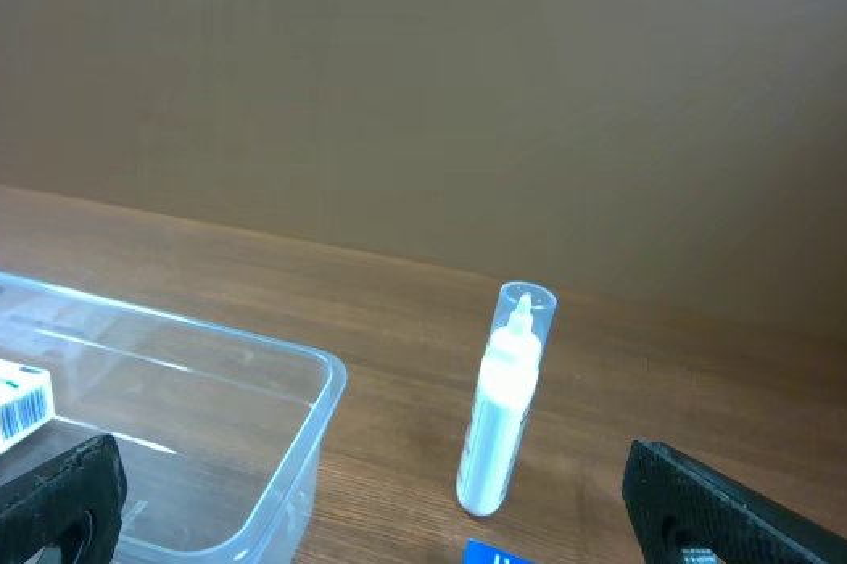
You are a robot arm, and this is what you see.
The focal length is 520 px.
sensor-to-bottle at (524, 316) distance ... 27 centimeters
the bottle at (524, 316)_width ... 3 centimeters
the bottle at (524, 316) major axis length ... 14 centimeters
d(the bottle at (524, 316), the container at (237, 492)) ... 19 centimeters
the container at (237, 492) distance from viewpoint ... 30 centimeters
